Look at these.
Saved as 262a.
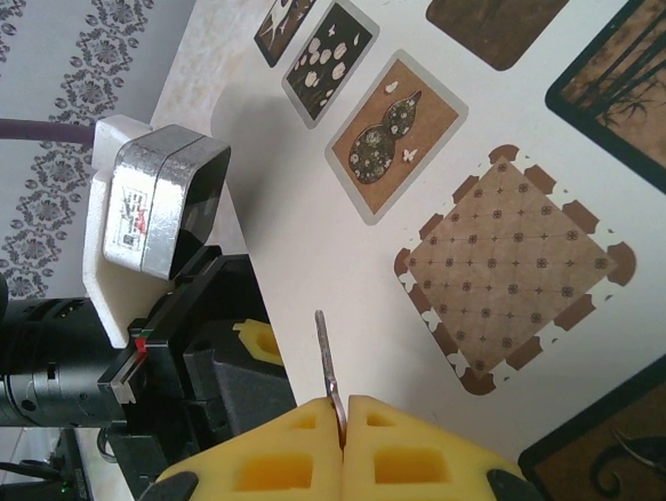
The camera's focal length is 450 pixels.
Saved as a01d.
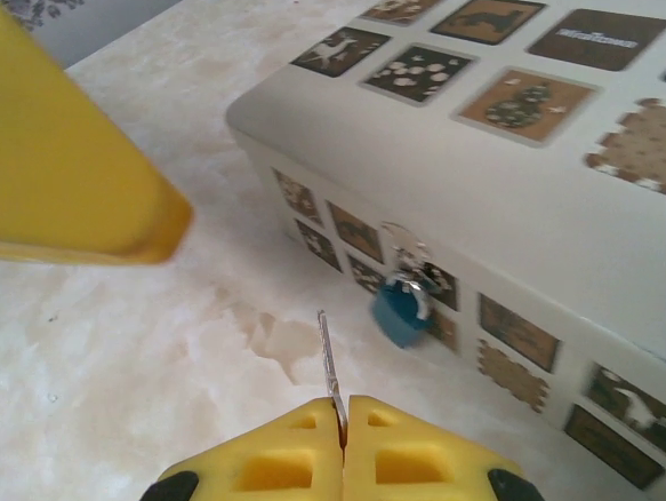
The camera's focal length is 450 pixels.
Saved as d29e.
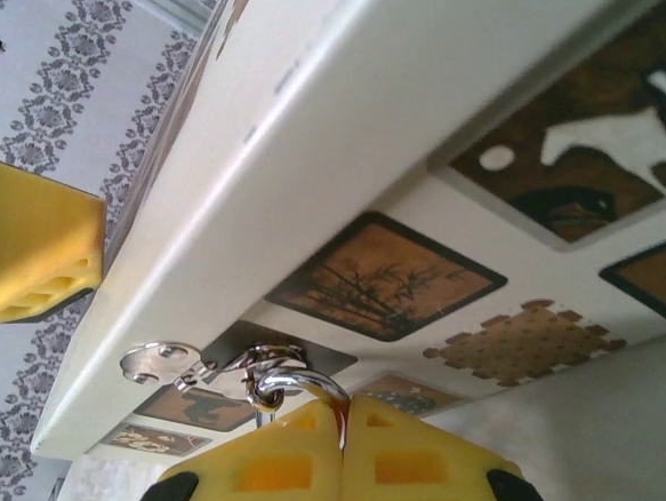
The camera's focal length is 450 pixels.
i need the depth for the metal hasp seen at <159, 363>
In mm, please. 87 millimeters
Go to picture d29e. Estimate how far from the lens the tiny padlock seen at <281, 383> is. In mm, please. 87 millimeters
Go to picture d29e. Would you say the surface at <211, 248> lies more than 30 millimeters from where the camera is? yes
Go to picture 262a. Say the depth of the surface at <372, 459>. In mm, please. 68 millimeters
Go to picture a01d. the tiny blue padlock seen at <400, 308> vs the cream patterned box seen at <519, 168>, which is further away the tiny blue padlock
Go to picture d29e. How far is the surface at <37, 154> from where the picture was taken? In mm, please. 637 millimeters
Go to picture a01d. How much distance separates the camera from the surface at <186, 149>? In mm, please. 360 millimeters
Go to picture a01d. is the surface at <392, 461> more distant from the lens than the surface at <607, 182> no
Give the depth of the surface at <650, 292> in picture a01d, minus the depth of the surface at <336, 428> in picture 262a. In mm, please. 28 millimeters
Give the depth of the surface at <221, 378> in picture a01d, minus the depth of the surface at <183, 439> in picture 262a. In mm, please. 58 millimeters
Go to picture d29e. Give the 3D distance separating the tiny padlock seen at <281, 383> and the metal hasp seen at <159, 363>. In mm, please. 24 millimeters
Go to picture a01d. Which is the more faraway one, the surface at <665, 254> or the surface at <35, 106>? the surface at <665, 254>
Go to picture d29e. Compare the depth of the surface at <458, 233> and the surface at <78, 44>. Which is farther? the surface at <78, 44>
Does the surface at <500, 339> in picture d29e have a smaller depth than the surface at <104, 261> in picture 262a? yes
